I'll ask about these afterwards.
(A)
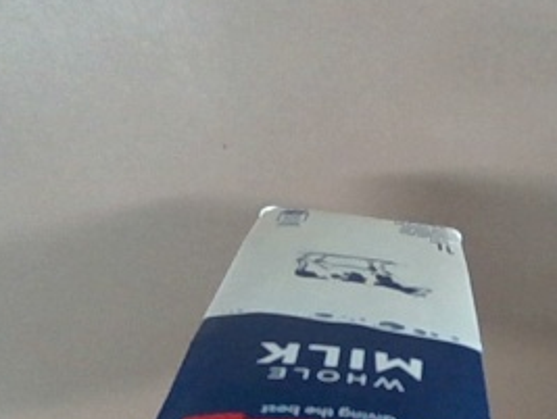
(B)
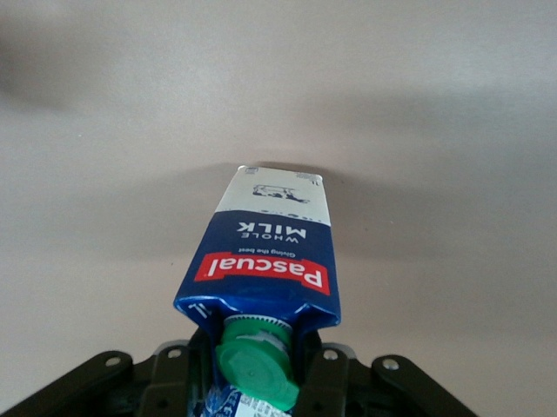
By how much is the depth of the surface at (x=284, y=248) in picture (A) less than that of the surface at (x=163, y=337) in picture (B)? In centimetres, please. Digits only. 15.8
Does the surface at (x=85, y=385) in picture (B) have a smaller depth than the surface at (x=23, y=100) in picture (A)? yes
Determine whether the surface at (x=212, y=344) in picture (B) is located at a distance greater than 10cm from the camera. yes
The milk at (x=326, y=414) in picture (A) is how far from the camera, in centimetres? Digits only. 15.4
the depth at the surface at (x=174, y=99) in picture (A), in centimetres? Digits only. 40.3
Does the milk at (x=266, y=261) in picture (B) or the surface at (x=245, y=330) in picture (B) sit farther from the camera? milk at (x=266, y=261) in picture (B)
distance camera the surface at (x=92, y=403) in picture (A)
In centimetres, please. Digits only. 44.6
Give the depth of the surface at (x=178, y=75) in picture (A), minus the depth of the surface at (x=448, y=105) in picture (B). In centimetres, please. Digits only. 9.3
